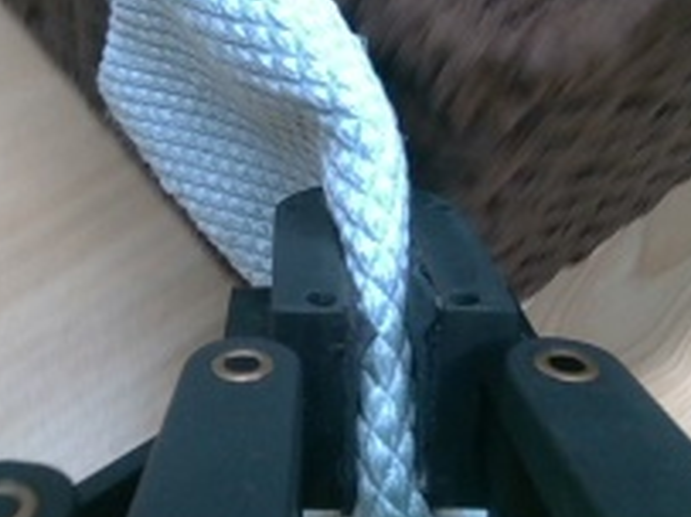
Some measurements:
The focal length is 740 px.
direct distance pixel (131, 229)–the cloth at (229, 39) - 5 in
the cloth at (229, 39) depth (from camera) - 4 in
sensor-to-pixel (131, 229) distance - 8 in
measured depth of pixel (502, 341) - 3 in
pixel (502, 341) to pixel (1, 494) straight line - 2 in
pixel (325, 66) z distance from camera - 4 in
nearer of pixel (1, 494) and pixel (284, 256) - pixel (1, 494)
